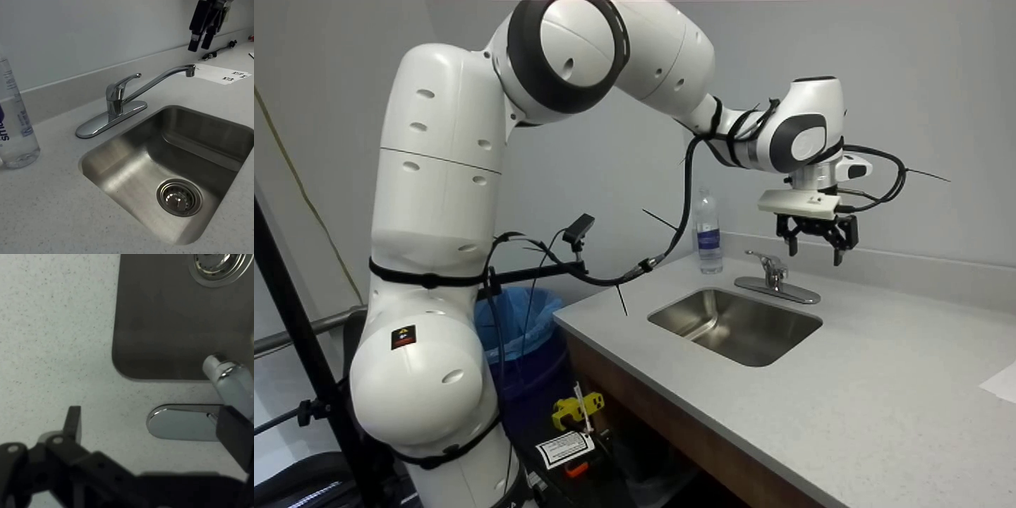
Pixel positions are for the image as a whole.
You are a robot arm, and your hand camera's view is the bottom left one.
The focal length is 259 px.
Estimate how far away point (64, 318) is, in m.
0.292
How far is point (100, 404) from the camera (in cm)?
36.0
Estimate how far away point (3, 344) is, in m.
0.300
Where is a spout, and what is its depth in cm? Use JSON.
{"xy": [236, 390], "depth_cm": 18.9}
